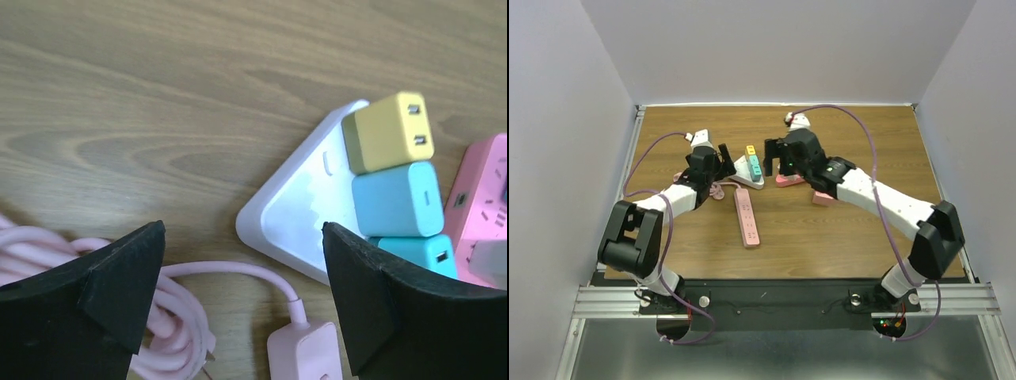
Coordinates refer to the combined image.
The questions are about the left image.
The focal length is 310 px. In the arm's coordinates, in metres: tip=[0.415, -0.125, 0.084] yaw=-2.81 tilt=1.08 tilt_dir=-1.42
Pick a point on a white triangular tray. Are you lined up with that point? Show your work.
White triangular tray: at (301, 206)
Spot straight below the gripper: (216, 233)
Gap right in the picture ≈ 0.041 m
Gap up in the picture ≈ 0.014 m
Picture right, in the arm's axes = (cos(yaw), sin(yaw)) = (cos(-2.81), sin(-2.81)) = (-0.946, -0.326)
Picture up, in the arm's axes = (-sin(yaw), cos(yaw)) = (0.326, -0.946)
Move = gap right × picture right + gap up × picture up = 0.041 × (-0.946, -0.326) + 0.014 × (0.326, -0.946) = (-0.034, -0.027) m
Goal = tip + move = (0.415, -0.125) + (-0.034, -0.027) = (0.381, -0.152) m
Distance to move = √((-0.034)² + (-0.027)²) = 0.043 m
Lined up (within 0.02 m)? 0.043 ≥ 0.02, so no
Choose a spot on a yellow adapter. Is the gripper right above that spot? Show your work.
Yellow adapter: at (388, 131)
Spot straight below the gripper: (216, 233)
Gap right in the picture ≈ 0.085 m
Gap up in the picture ≈ 0.056 m
Picture right, in the arm's axes = (cos(yaw), sin(yaw)) = (cos(-2.81), sin(-2.81)) = (-0.946, -0.326)
Picture up, in the arm's axes = (-sin(yaw), cos(yaw)) = (0.326, -0.946)
Move = gap right × picture right + gap up × picture up = 0.085 × (-0.946, -0.326) + 0.056 × (0.326, -0.946) = (-0.062, -0.081) m
Goal = tip + move = (0.415, -0.125) + (-0.062, -0.081) = (0.353, -0.206) m
Distance to move = √((-0.062)² + (-0.081)²) = 0.102 m
Lined up (within 0.02 m)? 0.102 ≥ 0.02, so no
